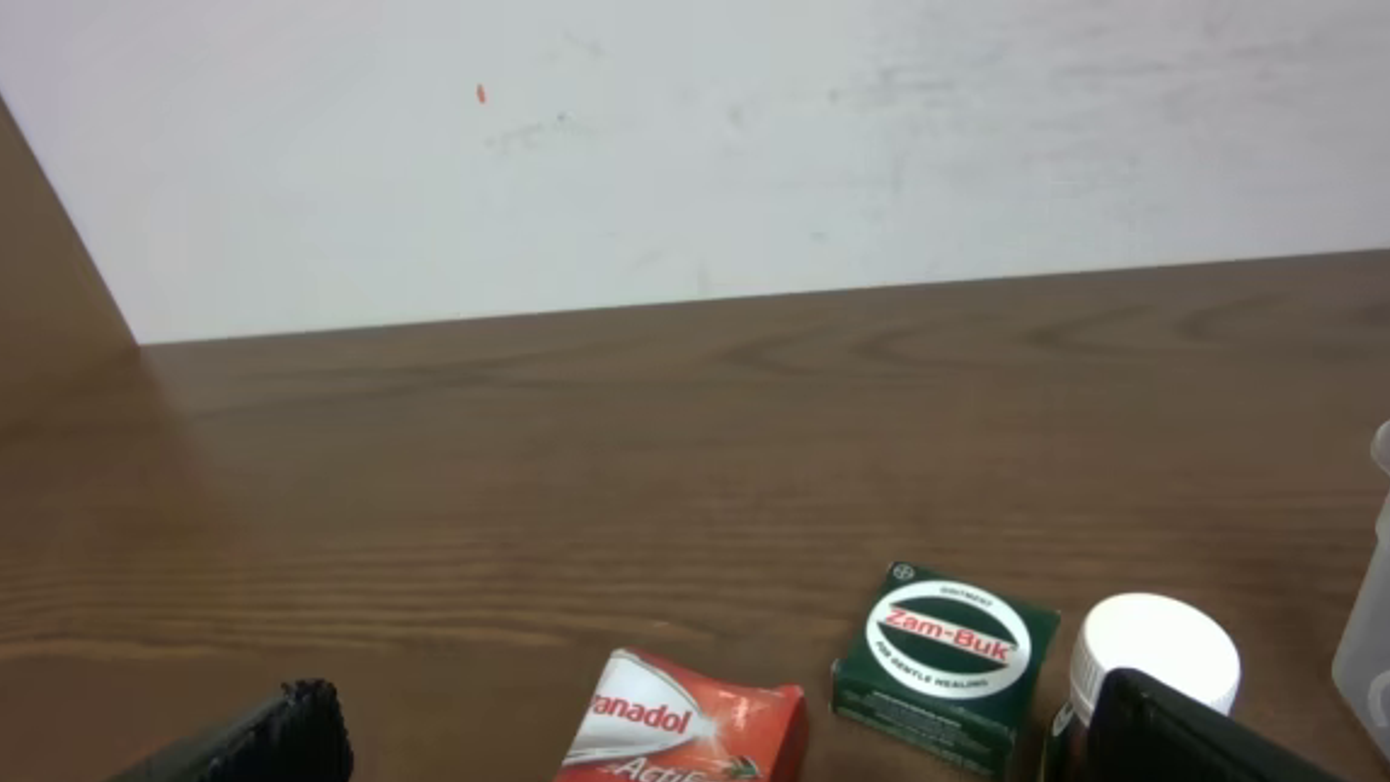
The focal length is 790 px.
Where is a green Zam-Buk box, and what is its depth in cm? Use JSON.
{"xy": [938, 669], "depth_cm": 26.6}
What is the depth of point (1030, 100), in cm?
52.9
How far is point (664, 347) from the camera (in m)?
0.558
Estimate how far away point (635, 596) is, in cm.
34.9
